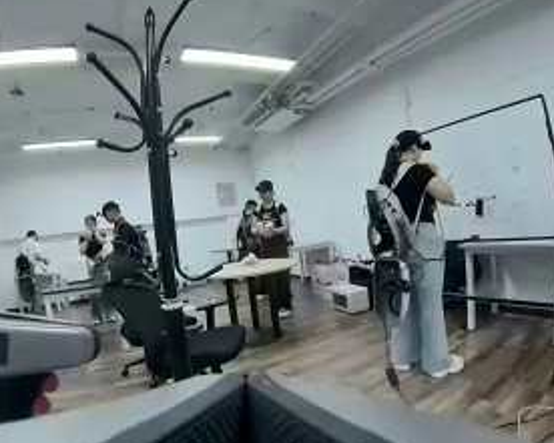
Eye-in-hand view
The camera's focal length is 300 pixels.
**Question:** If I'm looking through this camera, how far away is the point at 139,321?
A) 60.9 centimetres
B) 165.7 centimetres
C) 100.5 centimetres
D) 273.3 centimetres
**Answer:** B)

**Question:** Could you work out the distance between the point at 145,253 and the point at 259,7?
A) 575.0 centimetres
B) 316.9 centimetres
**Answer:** B)

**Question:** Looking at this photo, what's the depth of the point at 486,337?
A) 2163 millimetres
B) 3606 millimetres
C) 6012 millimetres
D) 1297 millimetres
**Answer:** A)

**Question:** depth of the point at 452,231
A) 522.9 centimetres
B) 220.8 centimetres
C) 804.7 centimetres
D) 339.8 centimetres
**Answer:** B)

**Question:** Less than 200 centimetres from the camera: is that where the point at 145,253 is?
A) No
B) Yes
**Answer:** A)

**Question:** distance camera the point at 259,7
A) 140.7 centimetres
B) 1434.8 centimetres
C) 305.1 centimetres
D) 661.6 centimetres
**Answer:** C)

